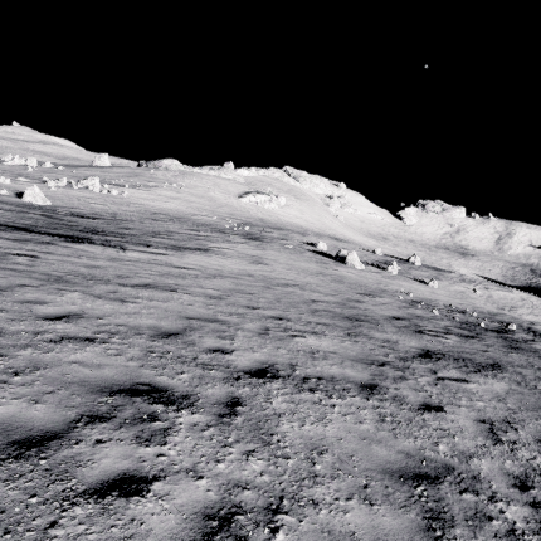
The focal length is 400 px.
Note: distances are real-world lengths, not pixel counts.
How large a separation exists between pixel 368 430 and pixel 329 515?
2.18m

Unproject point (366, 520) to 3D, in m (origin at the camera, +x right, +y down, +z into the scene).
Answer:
(0.99, 2.58, 4.37)

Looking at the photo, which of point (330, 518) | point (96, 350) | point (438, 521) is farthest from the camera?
point (96, 350)

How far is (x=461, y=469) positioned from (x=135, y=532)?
447 centimetres

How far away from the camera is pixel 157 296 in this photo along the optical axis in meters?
11.0

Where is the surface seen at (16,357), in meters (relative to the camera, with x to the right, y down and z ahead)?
(-3.78, 1.29, 5.92)

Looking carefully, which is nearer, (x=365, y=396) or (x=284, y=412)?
(x=284, y=412)

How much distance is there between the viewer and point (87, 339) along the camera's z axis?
716 cm

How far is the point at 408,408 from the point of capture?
24.6ft

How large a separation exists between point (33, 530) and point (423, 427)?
572 cm

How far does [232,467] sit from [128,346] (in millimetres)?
3445

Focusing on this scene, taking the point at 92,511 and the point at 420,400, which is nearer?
the point at 92,511

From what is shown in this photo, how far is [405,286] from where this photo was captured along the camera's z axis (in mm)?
28773

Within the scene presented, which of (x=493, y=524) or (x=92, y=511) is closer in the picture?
(x=92, y=511)

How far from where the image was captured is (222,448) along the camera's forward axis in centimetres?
498

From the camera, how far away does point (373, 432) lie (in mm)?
6304

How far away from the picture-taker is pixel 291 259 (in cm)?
2809

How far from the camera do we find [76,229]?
19905 mm

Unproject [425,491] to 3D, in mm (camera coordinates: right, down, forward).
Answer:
(1879, 2676, 5133)

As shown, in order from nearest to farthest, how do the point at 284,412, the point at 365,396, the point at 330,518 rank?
the point at 330,518 < the point at 284,412 < the point at 365,396

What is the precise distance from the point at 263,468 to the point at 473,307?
25.2 meters

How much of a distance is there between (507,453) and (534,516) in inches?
63.4

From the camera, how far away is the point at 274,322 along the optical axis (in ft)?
36.2
